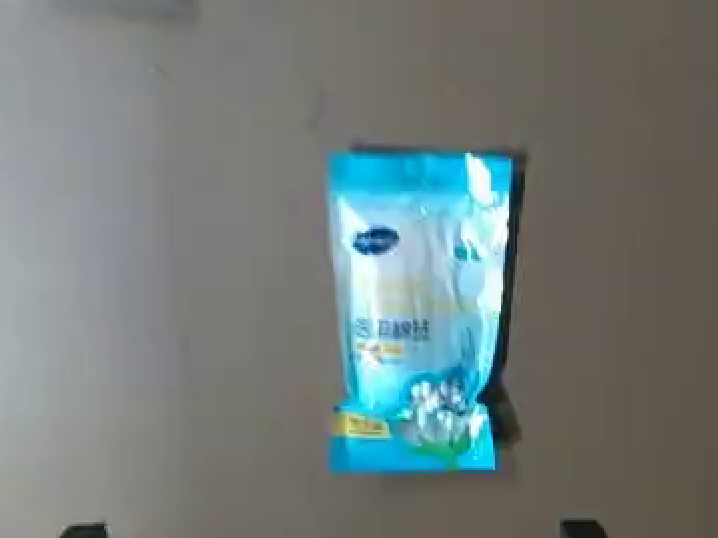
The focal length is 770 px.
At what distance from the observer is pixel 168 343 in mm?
435

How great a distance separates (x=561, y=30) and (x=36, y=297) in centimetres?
31.4

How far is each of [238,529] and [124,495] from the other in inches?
2.77

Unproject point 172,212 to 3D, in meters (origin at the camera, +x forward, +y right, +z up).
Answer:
(0.414, -0.099, 0.030)

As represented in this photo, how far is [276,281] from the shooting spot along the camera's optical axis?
42.1cm

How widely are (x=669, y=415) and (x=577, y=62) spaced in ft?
0.658

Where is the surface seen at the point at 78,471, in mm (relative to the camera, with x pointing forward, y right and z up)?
(461, -165, -120)

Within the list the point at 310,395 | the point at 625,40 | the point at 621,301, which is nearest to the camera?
the point at 625,40

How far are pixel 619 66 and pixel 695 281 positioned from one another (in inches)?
4.76

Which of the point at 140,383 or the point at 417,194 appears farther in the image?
the point at 140,383

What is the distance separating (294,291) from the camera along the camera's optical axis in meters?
0.421

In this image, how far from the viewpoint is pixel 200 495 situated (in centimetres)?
46.0

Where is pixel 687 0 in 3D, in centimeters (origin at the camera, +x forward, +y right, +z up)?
(36.5, 15.9, 13.0)

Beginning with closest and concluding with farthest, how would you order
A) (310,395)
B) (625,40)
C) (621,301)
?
(625,40), (621,301), (310,395)

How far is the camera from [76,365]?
1.452ft

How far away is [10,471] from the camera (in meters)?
0.465

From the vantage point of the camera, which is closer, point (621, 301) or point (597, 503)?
point (621, 301)

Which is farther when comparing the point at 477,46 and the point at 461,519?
the point at 461,519

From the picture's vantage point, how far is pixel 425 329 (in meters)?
0.408

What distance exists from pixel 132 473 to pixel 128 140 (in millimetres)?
196

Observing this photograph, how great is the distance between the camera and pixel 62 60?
0.396 meters

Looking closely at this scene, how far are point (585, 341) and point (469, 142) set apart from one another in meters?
0.126

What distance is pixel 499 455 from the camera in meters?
0.439
